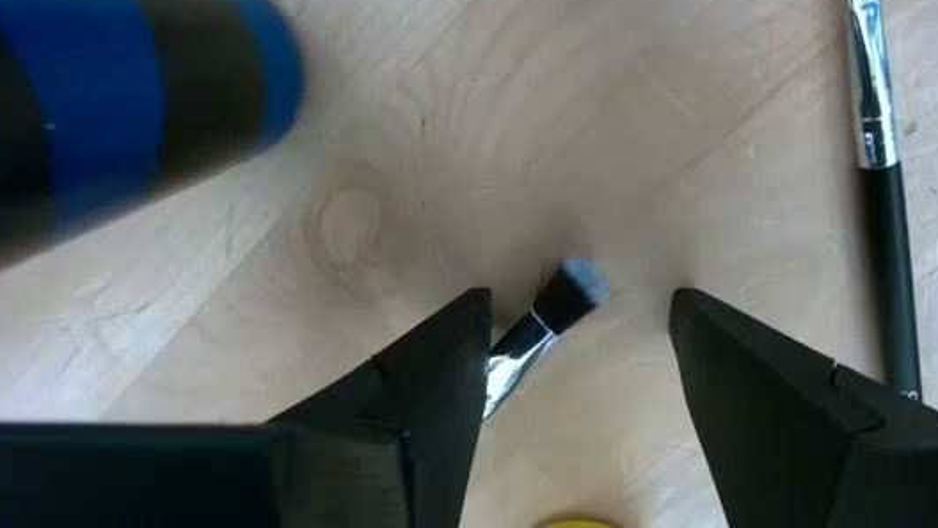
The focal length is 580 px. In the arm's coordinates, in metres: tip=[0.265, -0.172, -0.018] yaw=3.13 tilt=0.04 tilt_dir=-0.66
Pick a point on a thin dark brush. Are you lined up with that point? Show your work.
Thin dark brush: pixel (556, 301)
Going straight down, the gripper lands at: (582, 313)
Gap right in the picture ≈ -0.004 m
Gap up in the picture ≈ 0.004 m
Picture right, in the arm's axes = (cos(yaw), sin(yaw)) = (cos(3.13), sin(3.13)) = (-1.000, 0.012)
Picture up, in the arm's axes = (-sin(yaw), cos(yaw)) = (-0.012, -1.000)
Move = gap right · picture right + gap up · picture up = -0.004 · (-1.000, 0.012) + 0.004 · (-0.012, -1.000) = (0.004, -0.004) m
Target = tip + move = (0.265, -0.172) + (0.004, -0.004) = (0.269, -0.176) m
Distance to move = √(0.004² + (-0.004)²) = 0.006 m
Lined up (within 0.02 m)? 0.006 < 0.02, so yes
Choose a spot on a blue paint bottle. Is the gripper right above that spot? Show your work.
Blue paint bottle: pixel (107, 75)
Going straight down, the gripper lands at: (582, 313)
Gap right in the picture ≈ -0.049 m
Gap up in the picture ≈ 0.047 m
Picture right, in the arm's axes = (cos(yaw), sin(yaw)) = (cos(3.13), sin(3.13)) = (-1.000, 0.012)
Picture up, in the arm's axes = (-sin(yaw), cos(yaw)) = (-0.012, -1.000)
Move = gap right · picture right + gap up · picture up = -0.049 · (-1.000, 0.012) + 0.047 · (-0.012, -1.000) = (0.048, -0.048) m
Target = tip + move = (0.265, -0.172) + (0.048, -0.048) = (0.313, -0.220) m
Distance to move = √(0.048² + (-0.048)²) = 0.068 m
Lined up (within 0.02 m)? 0.068 ≥ 0.02, so no
